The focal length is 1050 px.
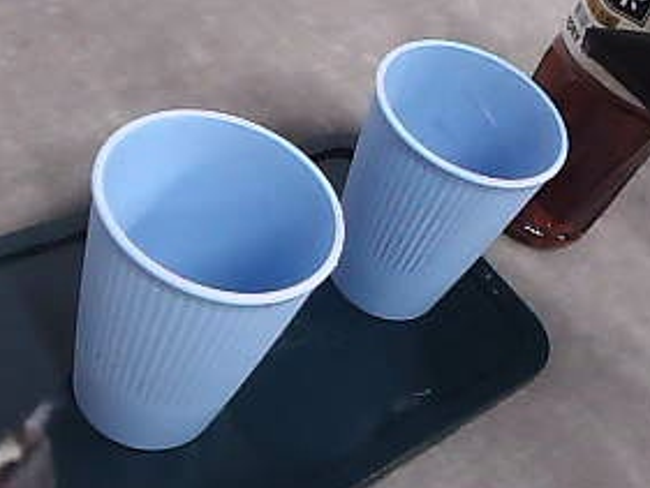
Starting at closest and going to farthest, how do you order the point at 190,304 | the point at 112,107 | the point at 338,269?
the point at 190,304, the point at 338,269, the point at 112,107

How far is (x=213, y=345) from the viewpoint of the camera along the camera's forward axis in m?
0.338

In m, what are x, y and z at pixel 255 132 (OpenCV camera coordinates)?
(-0.024, -0.039, 0.368)

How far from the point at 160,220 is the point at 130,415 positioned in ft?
0.229

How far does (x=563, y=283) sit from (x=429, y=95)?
0.145 meters

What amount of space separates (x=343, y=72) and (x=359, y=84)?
12mm

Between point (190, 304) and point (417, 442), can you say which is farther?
point (417, 442)

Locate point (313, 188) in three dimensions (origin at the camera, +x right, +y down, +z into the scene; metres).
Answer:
(-0.004, -0.019, 0.362)

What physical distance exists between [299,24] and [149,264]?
33.5cm

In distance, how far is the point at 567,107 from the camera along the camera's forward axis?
1.624 ft

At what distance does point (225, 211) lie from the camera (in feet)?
1.268

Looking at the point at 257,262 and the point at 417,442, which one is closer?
the point at 257,262

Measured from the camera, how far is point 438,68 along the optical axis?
447 mm

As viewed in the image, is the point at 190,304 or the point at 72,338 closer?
the point at 190,304

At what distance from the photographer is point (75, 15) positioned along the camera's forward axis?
55.2cm

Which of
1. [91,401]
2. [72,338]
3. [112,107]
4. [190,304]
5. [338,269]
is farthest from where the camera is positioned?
[112,107]

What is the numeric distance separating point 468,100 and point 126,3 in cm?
21.8

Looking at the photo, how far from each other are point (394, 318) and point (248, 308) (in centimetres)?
17.2

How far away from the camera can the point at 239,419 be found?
16.57 inches

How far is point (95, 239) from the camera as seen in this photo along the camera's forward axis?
0.329 metres

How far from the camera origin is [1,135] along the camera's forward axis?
481mm

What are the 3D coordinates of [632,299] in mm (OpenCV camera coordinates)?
(163, 29, 551)

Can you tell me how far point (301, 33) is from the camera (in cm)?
60.9
